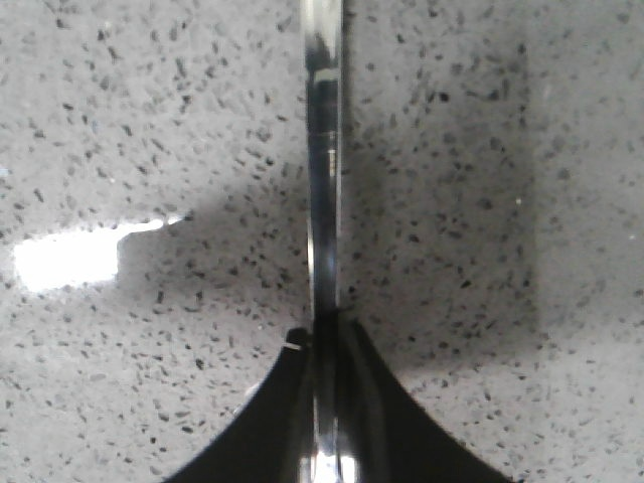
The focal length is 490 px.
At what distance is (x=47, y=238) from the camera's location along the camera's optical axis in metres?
0.12

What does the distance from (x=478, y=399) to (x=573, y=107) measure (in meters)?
0.08

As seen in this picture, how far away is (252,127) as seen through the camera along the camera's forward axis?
0.11 meters

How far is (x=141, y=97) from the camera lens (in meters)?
0.11

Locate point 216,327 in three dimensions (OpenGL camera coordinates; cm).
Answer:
(-2.6, -2.5, -12.6)

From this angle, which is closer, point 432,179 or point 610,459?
point 432,179

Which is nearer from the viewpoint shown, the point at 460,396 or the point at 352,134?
the point at 352,134

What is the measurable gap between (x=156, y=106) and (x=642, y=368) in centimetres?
13.9

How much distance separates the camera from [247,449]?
0.07 m

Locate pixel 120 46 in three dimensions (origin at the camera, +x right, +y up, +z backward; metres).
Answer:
(-0.042, 0.039, -0.106)

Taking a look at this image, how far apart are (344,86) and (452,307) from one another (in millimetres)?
61

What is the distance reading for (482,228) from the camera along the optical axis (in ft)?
0.39

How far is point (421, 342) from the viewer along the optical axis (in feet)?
0.42

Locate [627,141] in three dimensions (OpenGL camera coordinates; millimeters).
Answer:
(70, 20, -114)

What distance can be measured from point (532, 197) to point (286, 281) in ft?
0.20

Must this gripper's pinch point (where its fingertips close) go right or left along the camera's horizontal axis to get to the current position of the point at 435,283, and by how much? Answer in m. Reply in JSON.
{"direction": "right", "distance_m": 0.026}

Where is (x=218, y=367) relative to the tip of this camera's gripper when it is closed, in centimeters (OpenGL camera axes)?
(-2.9, -0.4, -1.2)

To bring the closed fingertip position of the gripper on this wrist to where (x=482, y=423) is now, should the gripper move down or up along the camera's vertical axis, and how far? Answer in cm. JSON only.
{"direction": "down", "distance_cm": 2.1}

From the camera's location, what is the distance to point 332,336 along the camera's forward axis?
0.12m

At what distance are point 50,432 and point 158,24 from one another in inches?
4.25

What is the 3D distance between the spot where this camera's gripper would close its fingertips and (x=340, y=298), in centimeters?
1.7

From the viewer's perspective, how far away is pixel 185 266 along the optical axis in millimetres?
121

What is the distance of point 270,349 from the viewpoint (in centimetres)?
12.8

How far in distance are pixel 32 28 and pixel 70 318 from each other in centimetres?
6.7
